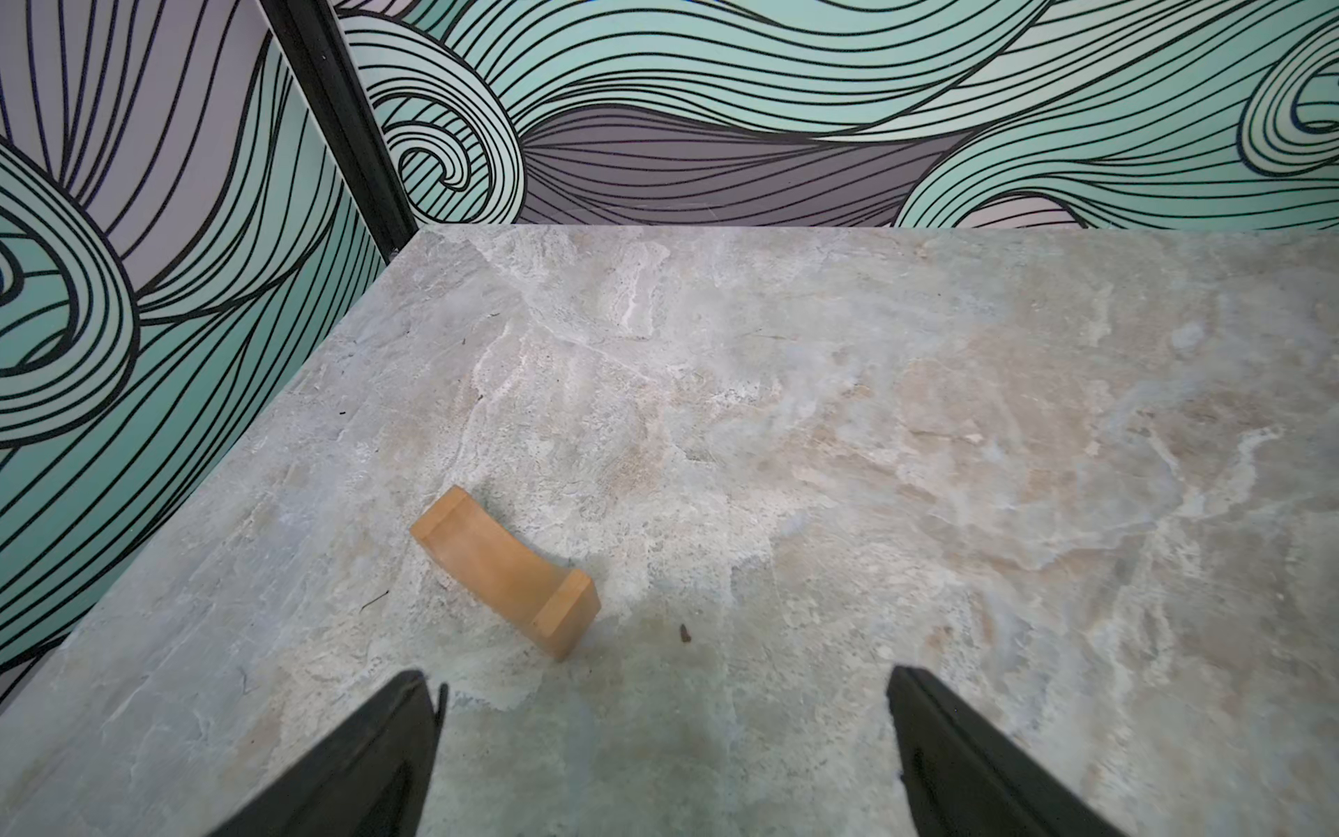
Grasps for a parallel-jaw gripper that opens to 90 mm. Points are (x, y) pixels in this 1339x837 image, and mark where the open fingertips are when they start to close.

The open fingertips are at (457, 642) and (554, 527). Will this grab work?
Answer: Yes

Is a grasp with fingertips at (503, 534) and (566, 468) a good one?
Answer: No

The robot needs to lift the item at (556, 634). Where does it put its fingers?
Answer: [[463, 632], [547, 533]]

